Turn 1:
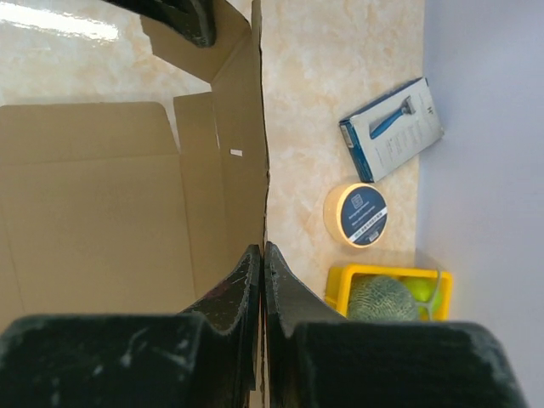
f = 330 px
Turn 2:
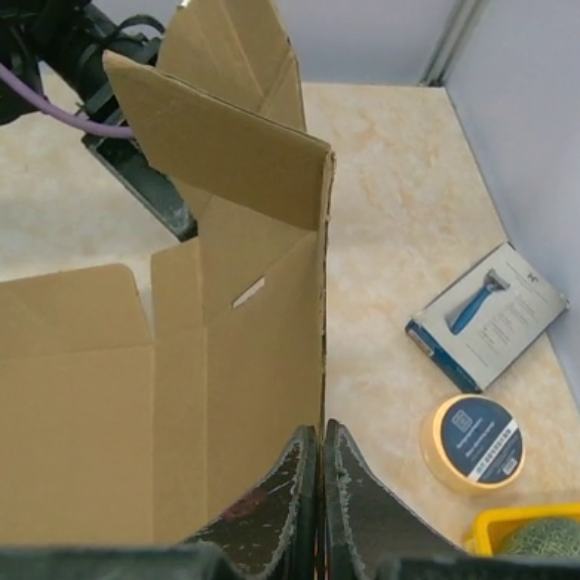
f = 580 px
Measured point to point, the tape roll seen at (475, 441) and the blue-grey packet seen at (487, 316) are 159 mm apart.
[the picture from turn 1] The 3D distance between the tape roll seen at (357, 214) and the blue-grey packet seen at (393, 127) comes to 162 mm.
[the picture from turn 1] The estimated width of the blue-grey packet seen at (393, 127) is 117 mm.
